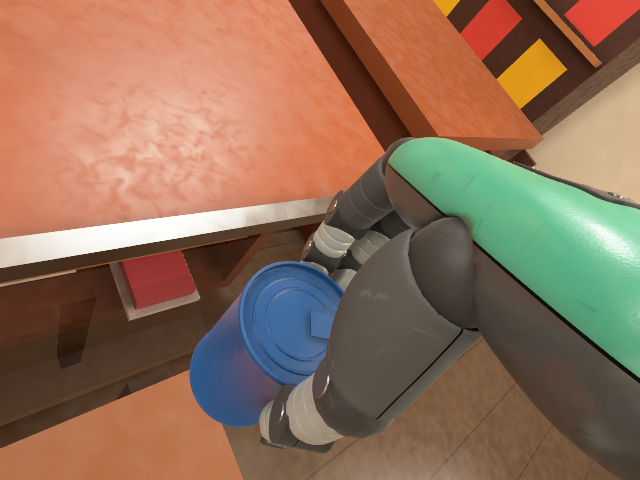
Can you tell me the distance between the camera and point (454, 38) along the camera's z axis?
6.128ft

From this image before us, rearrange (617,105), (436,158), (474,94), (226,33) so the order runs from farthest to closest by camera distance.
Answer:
(617,105), (474,94), (226,33), (436,158)

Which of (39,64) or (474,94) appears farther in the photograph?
(474,94)

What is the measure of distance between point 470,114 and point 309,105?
84.1 cm

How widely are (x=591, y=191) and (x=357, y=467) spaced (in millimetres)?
1616

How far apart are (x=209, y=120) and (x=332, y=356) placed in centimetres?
59.3

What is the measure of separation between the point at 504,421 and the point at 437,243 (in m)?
2.335

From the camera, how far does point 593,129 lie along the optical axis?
2.548m

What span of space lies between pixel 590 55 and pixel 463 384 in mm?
1898

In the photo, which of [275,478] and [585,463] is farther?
[585,463]

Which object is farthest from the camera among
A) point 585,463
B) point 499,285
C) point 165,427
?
point 585,463

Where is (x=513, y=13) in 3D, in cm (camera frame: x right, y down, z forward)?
(119.8, -140.2, 230.0)

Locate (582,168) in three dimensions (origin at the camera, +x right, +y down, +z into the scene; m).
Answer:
(1.859, -0.506, 2.631)

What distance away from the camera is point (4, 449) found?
36.7cm

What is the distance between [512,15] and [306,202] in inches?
98.07

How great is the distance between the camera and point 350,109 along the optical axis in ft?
2.965

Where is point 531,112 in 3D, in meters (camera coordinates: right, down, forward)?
(1.321, -0.796, 2.320)

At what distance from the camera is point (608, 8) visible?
6.479ft

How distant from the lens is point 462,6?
2.512 metres

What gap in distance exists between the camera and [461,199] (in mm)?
99

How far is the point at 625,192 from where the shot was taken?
8.139ft

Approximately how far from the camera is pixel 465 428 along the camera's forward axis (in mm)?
1820

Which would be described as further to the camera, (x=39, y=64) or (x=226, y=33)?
(x=226, y=33)
